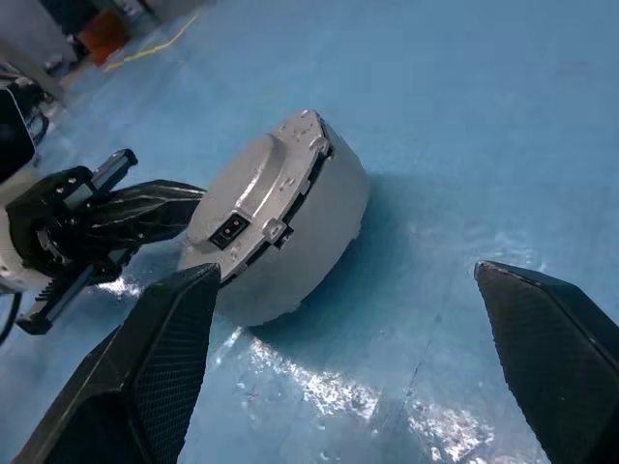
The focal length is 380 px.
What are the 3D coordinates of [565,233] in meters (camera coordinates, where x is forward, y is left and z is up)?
(0.129, -0.089, 0.000)

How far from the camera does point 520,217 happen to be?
5.52 inches

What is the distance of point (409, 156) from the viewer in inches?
7.39

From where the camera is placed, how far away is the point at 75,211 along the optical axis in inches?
7.98

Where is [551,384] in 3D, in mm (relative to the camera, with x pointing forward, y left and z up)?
(70, -46, -28)

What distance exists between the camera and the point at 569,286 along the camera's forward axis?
0.248ft

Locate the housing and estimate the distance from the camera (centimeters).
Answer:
[324,227], 13.7 centimeters

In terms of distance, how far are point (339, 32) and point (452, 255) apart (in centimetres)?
24.5

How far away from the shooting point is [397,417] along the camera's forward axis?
4.91 inches

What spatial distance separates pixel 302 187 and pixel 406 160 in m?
0.077

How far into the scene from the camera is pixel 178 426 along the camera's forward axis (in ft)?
0.235

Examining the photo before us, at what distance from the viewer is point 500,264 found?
0.308 ft

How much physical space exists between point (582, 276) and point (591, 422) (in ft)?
0.241

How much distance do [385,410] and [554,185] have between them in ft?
0.335

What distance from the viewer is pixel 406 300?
0.145 meters

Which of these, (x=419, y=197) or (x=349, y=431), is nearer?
(x=349, y=431)

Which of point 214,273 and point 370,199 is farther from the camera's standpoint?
point 370,199
